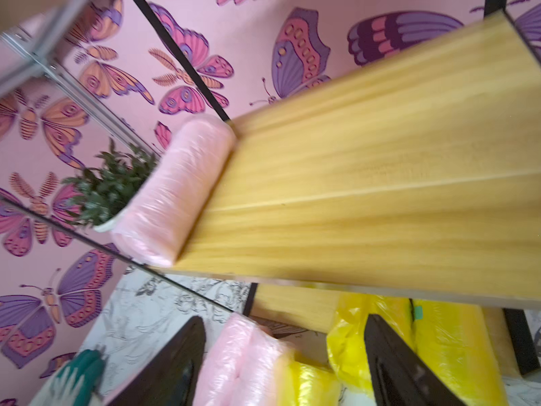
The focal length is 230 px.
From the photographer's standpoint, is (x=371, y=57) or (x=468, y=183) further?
(x=371, y=57)

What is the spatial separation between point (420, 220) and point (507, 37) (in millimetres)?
141

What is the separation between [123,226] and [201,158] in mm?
79

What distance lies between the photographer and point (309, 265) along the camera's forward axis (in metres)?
0.128

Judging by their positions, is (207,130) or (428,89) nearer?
(428,89)

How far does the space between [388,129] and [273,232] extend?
0.336 feet

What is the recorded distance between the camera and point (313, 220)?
14.2 cm

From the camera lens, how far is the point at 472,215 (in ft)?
0.316

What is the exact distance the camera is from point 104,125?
64.6 cm

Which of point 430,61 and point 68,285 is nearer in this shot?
point 430,61

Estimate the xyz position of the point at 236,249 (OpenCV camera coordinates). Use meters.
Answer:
(-0.024, 0.031, 0.166)

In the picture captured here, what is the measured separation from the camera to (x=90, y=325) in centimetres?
59.0

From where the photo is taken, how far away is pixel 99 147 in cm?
64.0

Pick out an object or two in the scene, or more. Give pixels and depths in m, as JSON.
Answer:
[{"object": "yellow roll", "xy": [457, 351], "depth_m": 0.163}]

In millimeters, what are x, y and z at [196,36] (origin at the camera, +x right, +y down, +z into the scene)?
(-136, -290, 428)

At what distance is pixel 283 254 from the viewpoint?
0.141m

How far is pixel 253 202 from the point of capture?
185 mm

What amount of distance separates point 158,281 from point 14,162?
38.3 cm
